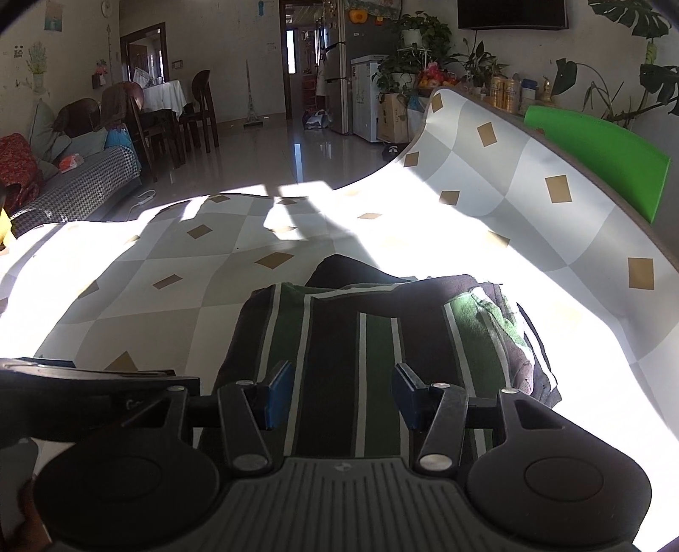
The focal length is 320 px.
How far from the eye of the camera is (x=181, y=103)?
200.2 centimetres

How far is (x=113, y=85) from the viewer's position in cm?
138.8

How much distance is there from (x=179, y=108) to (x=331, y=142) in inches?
54.18

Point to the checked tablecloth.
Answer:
(169, 263)

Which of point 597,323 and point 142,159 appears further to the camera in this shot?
point 142,159

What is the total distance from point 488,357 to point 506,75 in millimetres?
1844

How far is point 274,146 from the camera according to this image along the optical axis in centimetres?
260.2

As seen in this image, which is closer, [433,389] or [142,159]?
[433,389]

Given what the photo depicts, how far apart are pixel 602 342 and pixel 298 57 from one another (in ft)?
16.295

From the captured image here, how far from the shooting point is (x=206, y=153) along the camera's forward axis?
102.02 inches

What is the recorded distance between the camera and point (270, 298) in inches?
10.50

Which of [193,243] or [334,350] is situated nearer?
[334,350]

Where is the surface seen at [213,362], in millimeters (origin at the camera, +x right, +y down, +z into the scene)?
(-126, 66, 290)

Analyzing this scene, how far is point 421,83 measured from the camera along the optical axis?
168.8 cm

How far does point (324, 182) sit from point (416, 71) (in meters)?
1.066

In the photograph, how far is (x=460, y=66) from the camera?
4.912ft

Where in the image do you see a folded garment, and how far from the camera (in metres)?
[339, 335], 0.255 metres

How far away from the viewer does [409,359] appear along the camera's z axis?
23.5 cm

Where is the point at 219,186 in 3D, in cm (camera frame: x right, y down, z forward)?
(-73.9, -66.0, 173.8)
